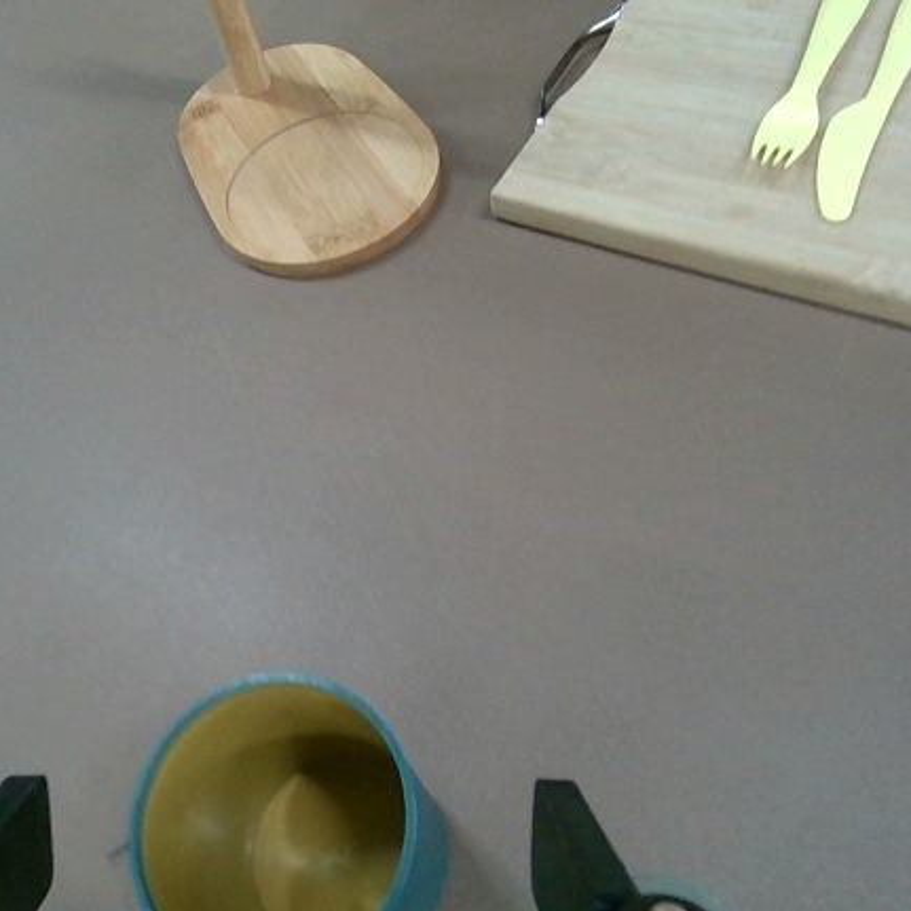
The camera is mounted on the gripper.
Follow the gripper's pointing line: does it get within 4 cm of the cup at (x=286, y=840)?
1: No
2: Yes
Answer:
1
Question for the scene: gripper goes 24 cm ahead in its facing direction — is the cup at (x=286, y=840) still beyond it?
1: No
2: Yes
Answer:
1
